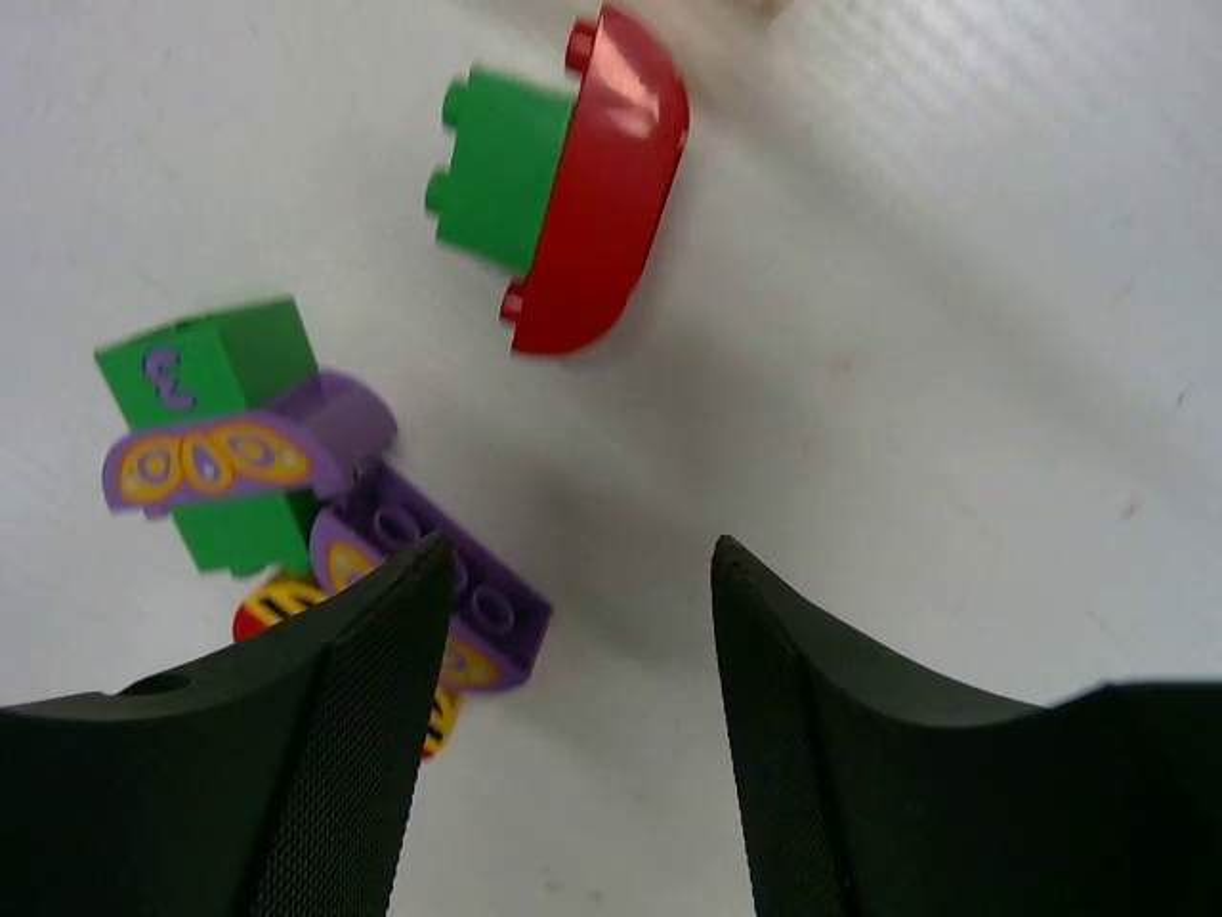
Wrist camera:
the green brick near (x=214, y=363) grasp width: 0.8 inches.
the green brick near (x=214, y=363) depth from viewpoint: 6.2 inches.
